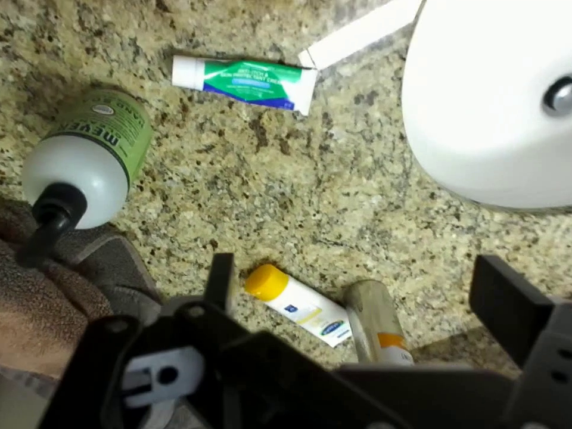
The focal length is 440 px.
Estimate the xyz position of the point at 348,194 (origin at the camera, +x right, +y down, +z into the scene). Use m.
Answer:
(0.062, -0.020, 0.438)

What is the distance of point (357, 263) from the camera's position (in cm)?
48.9

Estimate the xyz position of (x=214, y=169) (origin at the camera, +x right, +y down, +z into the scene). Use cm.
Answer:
(-6.8, -4.3, 41.6)

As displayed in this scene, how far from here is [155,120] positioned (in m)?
0.39

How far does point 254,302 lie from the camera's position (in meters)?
0.52

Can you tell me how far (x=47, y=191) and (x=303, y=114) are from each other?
21.7 centimetres

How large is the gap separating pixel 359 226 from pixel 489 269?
31.3 cm

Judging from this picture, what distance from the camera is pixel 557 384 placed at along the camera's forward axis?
8.4 cm

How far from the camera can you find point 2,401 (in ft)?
3.25

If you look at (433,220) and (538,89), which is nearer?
(538,89)

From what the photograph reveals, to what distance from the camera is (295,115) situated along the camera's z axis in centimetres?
39.1

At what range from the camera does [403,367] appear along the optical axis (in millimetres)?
98

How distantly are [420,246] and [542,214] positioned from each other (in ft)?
0.42

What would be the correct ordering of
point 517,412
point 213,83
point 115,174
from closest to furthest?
point 517,412
point 115,174
point 213,83

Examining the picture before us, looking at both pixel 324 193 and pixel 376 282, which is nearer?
pixel 324 193

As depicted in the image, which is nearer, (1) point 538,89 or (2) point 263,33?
(2) point 263,33

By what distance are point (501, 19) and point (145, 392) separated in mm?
379

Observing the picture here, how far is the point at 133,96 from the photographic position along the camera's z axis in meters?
0.37

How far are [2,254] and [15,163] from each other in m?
0.10

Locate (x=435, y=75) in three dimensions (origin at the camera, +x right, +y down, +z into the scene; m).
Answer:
(0.127, -0.118, 0.378)

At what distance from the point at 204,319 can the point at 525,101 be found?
15.33 inches

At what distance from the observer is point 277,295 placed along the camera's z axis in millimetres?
469

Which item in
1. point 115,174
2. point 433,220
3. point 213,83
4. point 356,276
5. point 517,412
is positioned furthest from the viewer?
point 356,276
